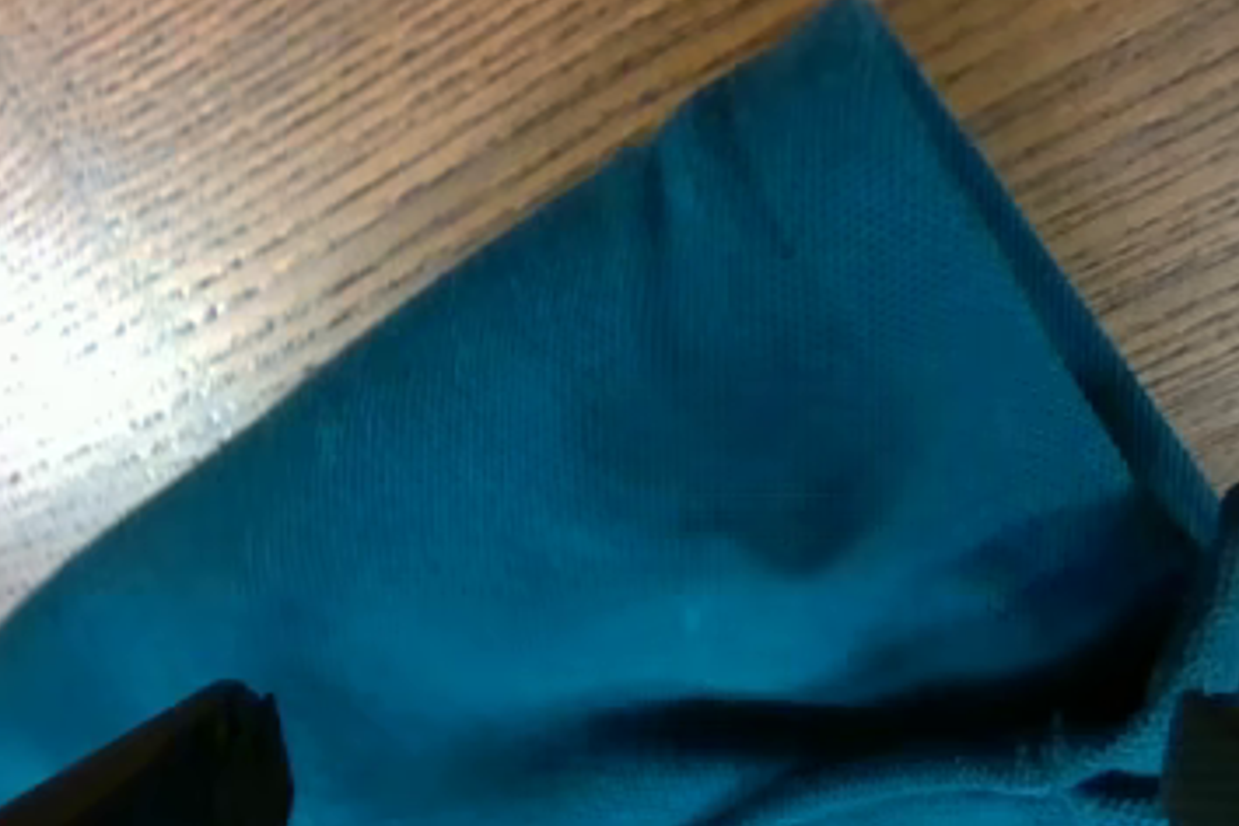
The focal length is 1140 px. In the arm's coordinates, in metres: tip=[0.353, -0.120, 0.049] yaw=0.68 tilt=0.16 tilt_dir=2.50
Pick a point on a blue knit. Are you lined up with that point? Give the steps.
Blue knit: pixel (722, 568)
Going straight down, the gripper lands at: (742, 495)
Error right in the picture ≈ -0.003 m
Error up in the picture ≈ -0.010 m
Picture right, in the arm's axes = (cos(yaw), sin(yaw)) = (cos(0.68), sin(0.68)) = (0.778, 0.629)
Picture up, in the arm's axes = (-sin(yaw), cos(yaw)) = (-0.629, 0.778)
Move = error right × picture right + error up × picture up = -0.003 × (0.778, 0.629) + (-0.010) × (-0.629, 0.778) = (0.004, -0.010) m
Goal = tip + move = (0.353, -0.120) + (0.004, -0.010) = (0.357, -0.130) m
Length of the move = √(0.004² + (-0.010)²) = 0.011 m
Lined up (within 0.02 m)? 0.011 < 0.02, so yes
